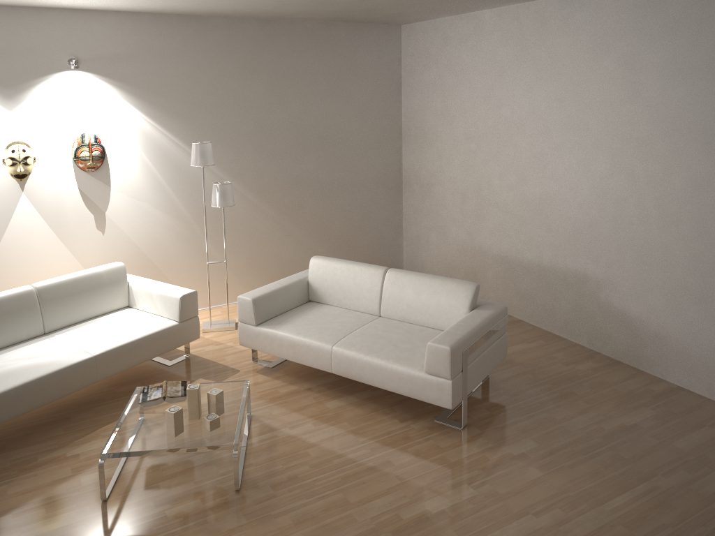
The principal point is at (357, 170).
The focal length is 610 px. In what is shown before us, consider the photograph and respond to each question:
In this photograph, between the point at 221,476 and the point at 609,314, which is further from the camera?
the point at 609,314

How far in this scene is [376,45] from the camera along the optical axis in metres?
6.64

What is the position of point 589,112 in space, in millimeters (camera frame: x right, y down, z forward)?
(1791, -444, 4718)

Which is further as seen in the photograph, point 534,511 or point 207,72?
point 207,72

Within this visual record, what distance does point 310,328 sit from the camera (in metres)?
4.37

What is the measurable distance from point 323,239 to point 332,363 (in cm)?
252

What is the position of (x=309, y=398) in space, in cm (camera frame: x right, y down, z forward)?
(-33, 156, 417)

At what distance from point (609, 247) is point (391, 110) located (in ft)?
9.64

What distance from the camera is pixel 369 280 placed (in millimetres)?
4647

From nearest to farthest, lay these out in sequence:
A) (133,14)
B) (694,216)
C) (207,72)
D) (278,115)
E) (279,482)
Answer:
(279,482) < (694,216) < (133,14) < (207,72) < (278,115)

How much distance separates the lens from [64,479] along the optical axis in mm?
3331

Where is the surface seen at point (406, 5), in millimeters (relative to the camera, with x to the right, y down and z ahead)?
(415, -1413, 5235)

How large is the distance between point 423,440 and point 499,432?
0.48 meters

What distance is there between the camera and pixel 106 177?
5376 mm

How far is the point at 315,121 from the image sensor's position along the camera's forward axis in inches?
250

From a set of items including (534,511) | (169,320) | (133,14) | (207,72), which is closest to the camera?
(534,511)

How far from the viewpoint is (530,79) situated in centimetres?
521

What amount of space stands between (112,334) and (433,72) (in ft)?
12.8

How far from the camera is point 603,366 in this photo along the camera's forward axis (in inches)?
180

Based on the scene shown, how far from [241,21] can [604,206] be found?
3644 mm

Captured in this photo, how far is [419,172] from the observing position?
6.70 meters

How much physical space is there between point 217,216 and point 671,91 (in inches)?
159

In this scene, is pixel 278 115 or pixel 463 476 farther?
pixel 278 115
